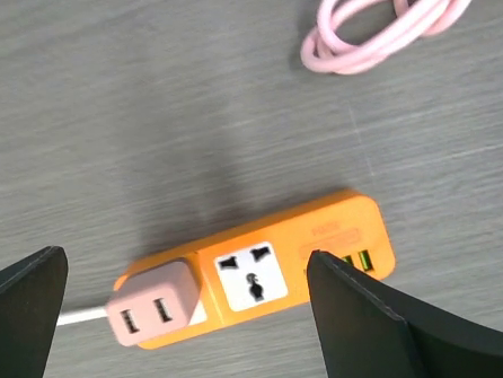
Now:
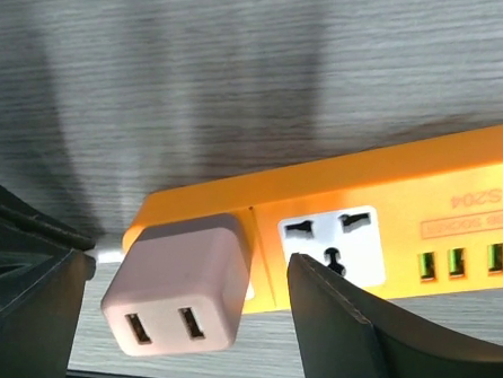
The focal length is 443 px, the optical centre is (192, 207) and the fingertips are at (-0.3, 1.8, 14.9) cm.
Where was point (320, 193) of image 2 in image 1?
[237, 237]
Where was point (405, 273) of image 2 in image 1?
[298, 285]
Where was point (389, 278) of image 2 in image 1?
[289, 290]
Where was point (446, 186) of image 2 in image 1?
[307, 223]
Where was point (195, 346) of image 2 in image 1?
[167, 328]
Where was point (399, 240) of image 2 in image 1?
[289, 262]
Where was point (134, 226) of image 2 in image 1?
[122, 276]
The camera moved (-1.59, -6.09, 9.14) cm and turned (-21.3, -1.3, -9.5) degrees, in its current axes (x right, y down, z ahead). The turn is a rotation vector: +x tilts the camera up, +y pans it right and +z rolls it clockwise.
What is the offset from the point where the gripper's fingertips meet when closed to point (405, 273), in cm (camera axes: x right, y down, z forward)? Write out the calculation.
Match in image 1: (298, 285)
Lens distortion: small
Corrected for the turn = (298, 285) rotated by (21.3, 1.3, 9.5) degrees = (308, 137)
Shift in y = 137 - 273 = -136 px
Pixels from centre = 137 - 207 = -70 px
Depth = (focal length * move down - pixels from centre * move ahead) / shift = (443 * (-6.09) - (-70) * 9.14) / (-136) = (-2697.87 - (-639.8)) / (-136) = -2058.07 / (-136) = 15.1 cm
Right of the camera = (x - centre x) * depth / focal length = (405 - 192) * 15.1 / 443 = 7.3 cm
Down from the camera = (y - centre y) * depth / focal length = (273 - 207) * 15.1 / 443 = 2.2 cm
From the fingertips = (right, down, depth) - fingertips = (7.3, 2.2, 15.1) - (-0.3, 1.8, 14.9) = (7.6, 0.4, 0.2) cm
Between the fingers? no
